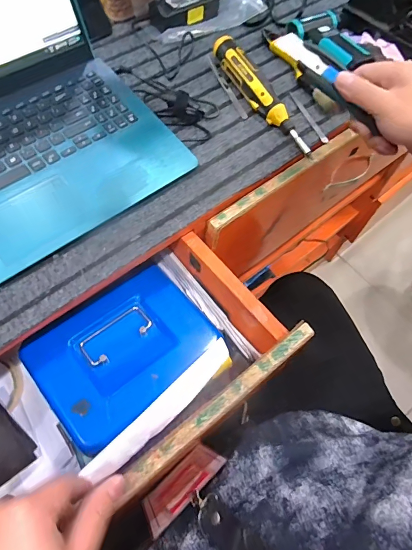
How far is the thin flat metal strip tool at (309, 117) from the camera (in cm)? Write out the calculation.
Opposite edges: (290, 93), (327, 143)
Real span parallel to the image plane ≈ 8.8 cm
Span in the image = √((327 - 290)² + (143 - 93)²) = 62 px
Focal length ≈ 380 px
Distance = focal length × real span / span in the image = 380 × 8.8 / 62 = 53.9 cm
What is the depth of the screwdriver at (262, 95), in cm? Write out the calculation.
Opposite edges: (217, 39), (309, 156)
Real span parallel to the image plane ≈ 20.4 cm
Span in the image = √((309 - 217)² + (156 - 39)²) = 149 px
Distance = focal length × real span / span in the image = 380 × 20.4 / 149 = 52.0 cm
